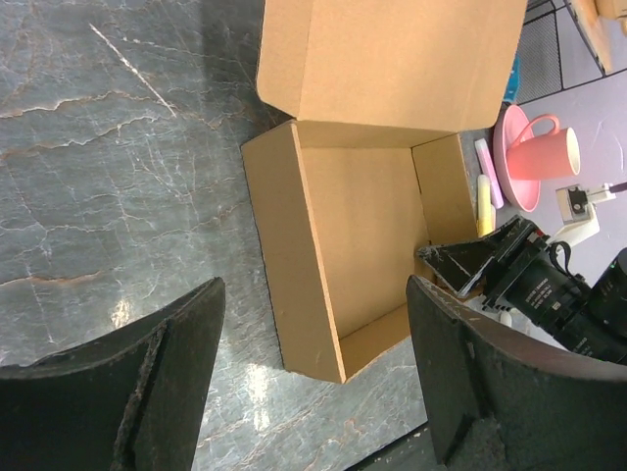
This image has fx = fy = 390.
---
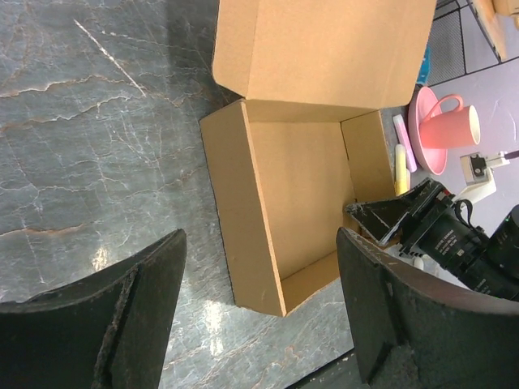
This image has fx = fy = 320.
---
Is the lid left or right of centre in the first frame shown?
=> right
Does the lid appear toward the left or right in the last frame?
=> right
